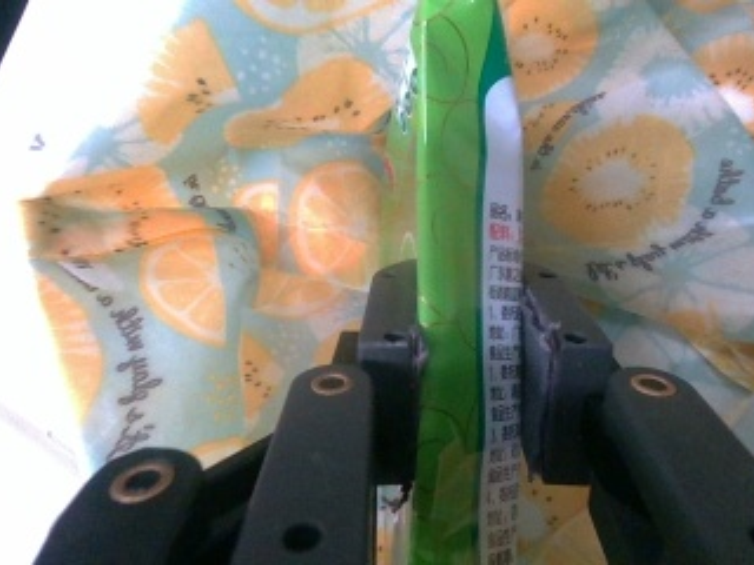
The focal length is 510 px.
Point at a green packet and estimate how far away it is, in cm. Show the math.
Pixel: (455, 236)
Edge pixels: (419, 282), (523, 282)
Span in pixels = 523 - 419 = 104 px
True span ≈ 1.9 cm
Depth = focal length × true span / span in pixels = 510 × 1.9 / 104 = 9.3 cm
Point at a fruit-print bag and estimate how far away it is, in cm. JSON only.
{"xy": [665, 177], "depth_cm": 14.7}
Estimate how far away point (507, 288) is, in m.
0.088
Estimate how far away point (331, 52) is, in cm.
11.8
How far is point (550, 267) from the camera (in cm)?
16.0
